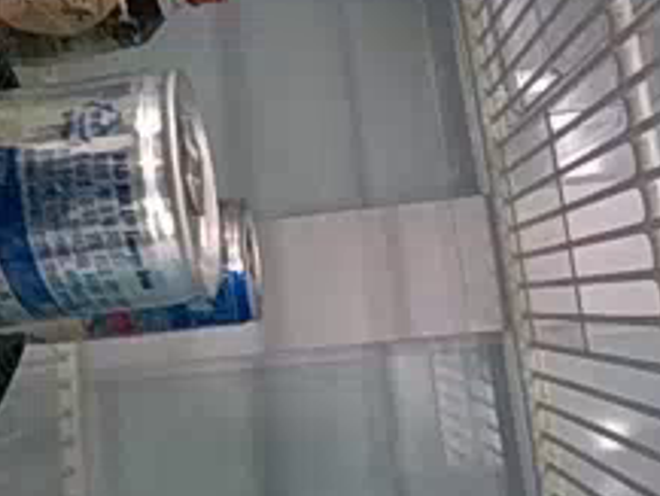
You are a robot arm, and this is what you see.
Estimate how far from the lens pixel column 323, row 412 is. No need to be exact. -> 432mm
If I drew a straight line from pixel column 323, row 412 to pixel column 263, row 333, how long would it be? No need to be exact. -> 66mm
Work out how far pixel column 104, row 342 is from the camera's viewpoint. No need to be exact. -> 413mm
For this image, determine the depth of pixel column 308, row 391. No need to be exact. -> 433mm
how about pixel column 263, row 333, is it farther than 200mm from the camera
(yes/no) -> yes
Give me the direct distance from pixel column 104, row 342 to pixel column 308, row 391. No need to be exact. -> 135mm
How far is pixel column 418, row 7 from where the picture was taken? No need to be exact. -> 447mm
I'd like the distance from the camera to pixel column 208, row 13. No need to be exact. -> 446mm
